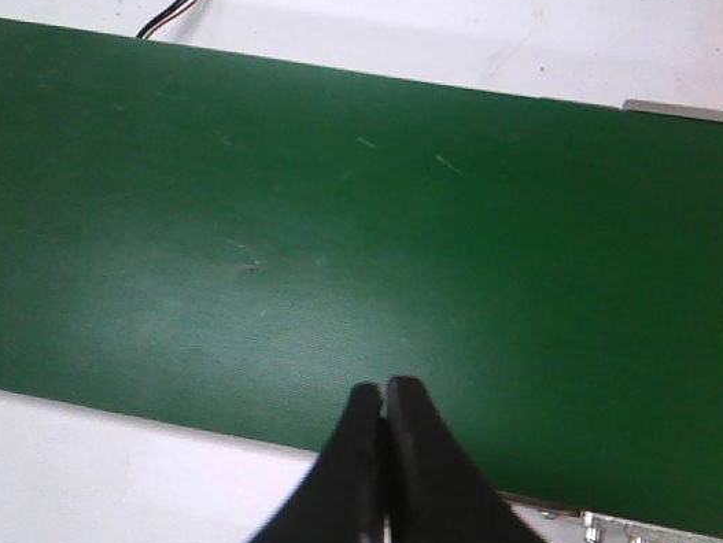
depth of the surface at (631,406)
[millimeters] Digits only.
229

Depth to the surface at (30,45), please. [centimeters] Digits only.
28.7

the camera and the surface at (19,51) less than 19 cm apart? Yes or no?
No

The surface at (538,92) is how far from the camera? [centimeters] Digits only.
34.3

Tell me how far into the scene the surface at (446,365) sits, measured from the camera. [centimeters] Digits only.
23.8

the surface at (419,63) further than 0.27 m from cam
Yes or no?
Yes

